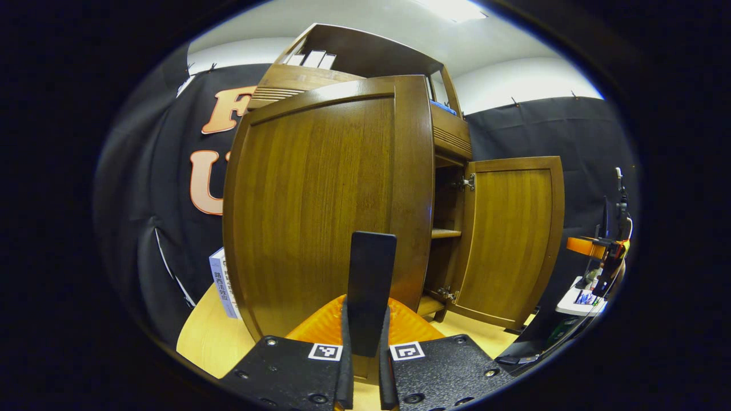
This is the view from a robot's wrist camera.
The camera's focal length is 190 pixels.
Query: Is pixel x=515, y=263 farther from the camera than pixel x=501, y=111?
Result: No
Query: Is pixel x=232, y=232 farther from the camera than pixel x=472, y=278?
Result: No
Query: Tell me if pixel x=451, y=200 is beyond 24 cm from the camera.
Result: Yes
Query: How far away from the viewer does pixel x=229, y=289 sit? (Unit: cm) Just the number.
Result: 37.4
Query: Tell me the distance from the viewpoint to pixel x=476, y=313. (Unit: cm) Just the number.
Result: 37.6
